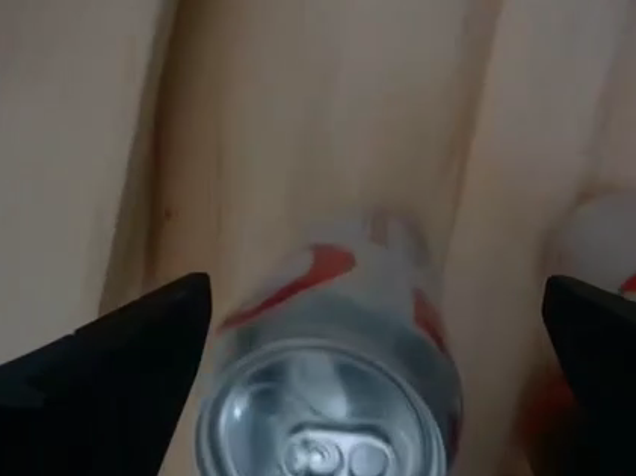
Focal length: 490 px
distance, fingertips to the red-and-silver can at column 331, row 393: 0.02 meters.
